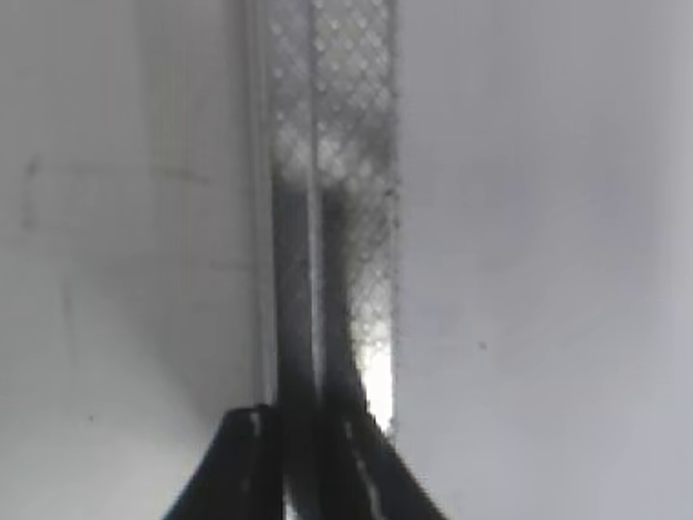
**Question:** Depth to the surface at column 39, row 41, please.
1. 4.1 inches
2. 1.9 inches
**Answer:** 1

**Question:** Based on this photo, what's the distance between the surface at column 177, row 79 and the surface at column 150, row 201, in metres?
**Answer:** 0.016 metres

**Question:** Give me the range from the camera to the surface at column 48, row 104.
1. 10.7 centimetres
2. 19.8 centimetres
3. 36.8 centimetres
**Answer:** 1

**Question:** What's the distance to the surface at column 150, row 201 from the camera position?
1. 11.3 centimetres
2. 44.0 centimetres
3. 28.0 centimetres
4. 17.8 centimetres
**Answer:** 1

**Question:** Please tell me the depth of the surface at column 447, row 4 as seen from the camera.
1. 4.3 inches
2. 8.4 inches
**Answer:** 1

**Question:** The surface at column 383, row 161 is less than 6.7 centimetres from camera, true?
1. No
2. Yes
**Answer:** 1

